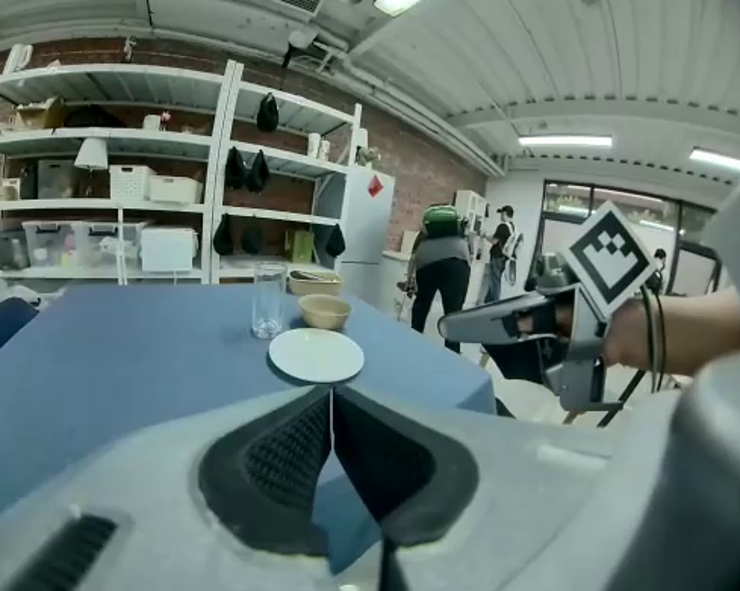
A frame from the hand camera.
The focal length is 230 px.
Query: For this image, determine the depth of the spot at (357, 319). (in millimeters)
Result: 547 mm
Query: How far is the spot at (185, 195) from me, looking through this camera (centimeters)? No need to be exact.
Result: 97 cm
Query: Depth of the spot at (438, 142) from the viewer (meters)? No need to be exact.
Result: 3.21 m
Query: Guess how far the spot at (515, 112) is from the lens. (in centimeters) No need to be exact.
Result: 226 cm
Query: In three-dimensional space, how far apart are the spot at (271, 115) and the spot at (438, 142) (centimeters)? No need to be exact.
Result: 302 cm
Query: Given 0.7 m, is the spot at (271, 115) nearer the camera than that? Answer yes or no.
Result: No
